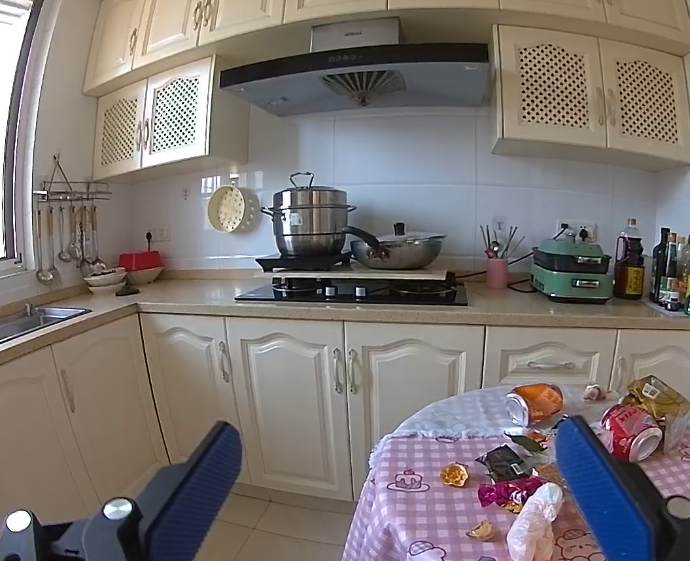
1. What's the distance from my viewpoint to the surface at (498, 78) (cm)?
about 117.2 cm
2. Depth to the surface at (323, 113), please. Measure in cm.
about 166.6 cm
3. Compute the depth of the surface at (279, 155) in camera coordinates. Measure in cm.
about 174.4 cm
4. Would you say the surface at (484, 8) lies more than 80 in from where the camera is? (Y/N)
N
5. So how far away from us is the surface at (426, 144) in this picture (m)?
about 1.569 m
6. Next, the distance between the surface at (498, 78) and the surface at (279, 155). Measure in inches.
about 39.0 in
